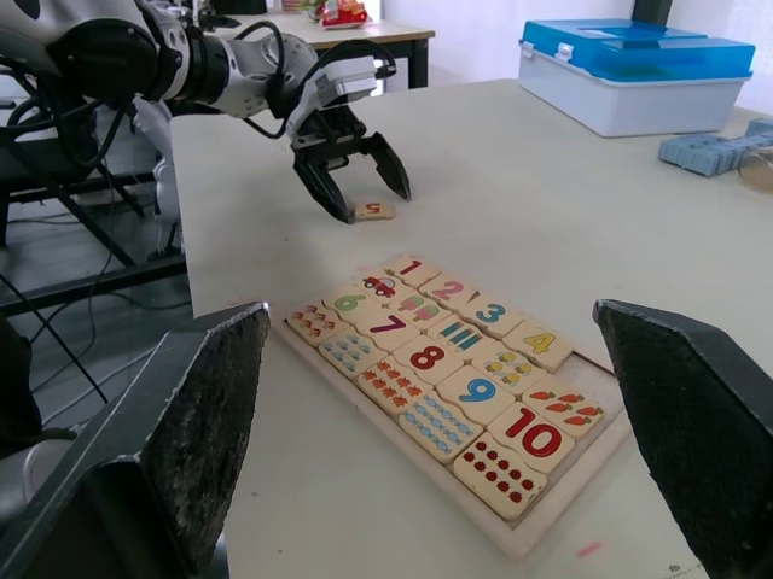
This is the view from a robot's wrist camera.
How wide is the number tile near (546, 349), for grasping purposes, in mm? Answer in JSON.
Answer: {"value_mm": 35}
